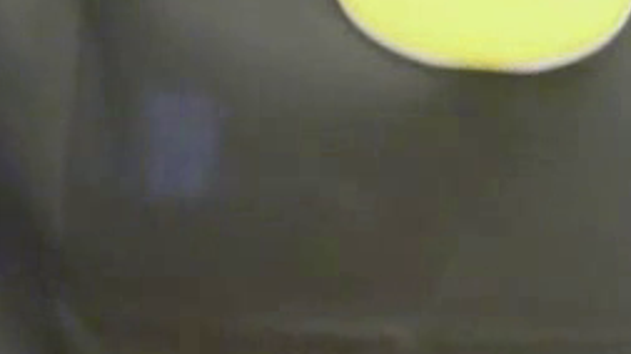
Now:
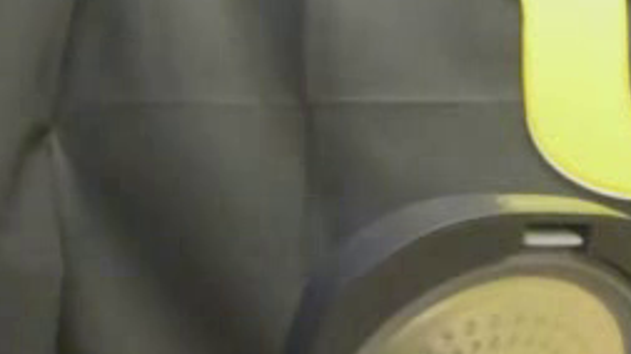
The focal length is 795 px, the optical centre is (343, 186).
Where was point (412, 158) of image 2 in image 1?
[198, 5]
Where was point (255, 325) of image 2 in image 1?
[13, 176]
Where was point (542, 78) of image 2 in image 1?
out of view
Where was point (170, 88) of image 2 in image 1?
out of view
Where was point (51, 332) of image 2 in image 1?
out of view
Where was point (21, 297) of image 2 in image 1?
out of view
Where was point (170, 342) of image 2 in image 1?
out of view
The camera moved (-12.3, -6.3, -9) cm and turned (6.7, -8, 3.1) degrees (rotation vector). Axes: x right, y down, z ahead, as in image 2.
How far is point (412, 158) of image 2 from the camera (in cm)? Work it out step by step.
Same point in image 1: (198, 5)
Lens distortion: too large to triangulate
Depth: about 86.9 cm
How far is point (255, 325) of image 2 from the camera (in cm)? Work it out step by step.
Same point in image 1: (13, 176)
Lens distortion: too large to triangulate
Depth: about 88.0 cm
